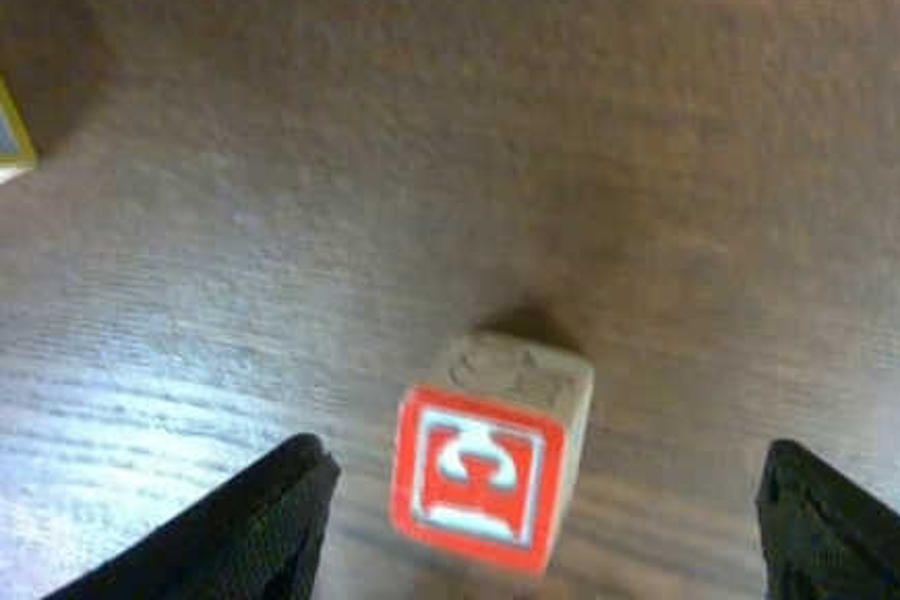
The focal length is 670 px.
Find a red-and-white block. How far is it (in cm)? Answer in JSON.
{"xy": [493, 414], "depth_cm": 11.5}
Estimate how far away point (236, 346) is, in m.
0.161
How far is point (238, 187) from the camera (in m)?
0.154
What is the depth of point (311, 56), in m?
0.145
